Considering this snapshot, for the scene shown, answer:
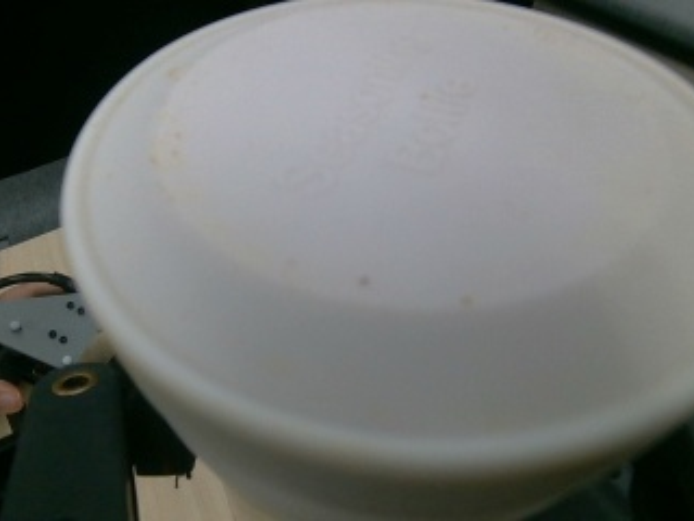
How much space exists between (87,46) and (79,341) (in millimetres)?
1136

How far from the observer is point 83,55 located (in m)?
1.144

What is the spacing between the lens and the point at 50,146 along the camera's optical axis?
127.1cm

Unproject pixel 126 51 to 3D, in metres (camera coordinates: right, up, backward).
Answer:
(-0.573, 0.545, -1.185)

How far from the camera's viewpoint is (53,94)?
117.6cm

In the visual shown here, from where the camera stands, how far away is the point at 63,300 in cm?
28.2

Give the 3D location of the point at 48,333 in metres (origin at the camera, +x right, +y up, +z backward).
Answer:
(-0.183, -0.045, -0.277)

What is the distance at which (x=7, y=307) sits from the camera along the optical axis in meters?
0.265

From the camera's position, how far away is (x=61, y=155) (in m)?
1.310

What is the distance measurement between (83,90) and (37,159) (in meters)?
0.254

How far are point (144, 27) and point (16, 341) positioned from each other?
1147 millimetres

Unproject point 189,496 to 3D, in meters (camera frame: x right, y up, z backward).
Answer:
(-0.110, -0.165, -0.321)

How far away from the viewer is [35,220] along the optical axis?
1309mm

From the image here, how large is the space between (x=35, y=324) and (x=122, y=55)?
3.789 ft

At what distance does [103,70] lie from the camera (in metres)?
1.195

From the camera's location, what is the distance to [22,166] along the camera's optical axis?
50.27 inches
